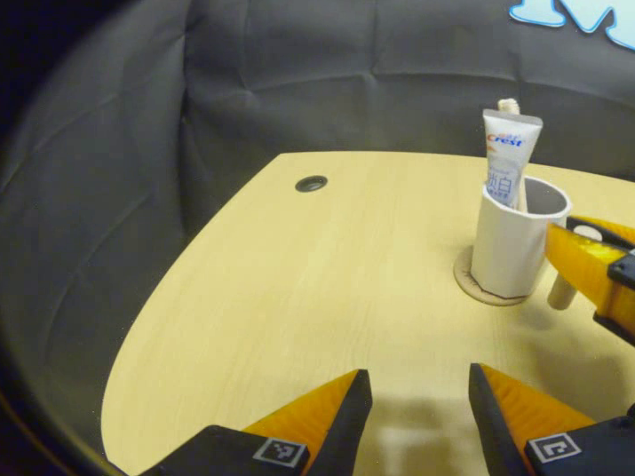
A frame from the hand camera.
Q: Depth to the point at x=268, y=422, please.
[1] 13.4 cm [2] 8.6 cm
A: 2
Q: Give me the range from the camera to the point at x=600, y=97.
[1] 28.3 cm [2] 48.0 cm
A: 1
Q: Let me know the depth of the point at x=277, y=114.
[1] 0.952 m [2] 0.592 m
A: 2
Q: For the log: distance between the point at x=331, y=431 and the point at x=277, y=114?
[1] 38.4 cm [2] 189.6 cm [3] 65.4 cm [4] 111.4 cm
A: 3
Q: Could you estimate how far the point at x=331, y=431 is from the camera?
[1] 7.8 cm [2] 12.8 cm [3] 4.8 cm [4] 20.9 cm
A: 1
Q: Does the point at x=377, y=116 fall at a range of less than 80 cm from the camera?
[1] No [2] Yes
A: 2
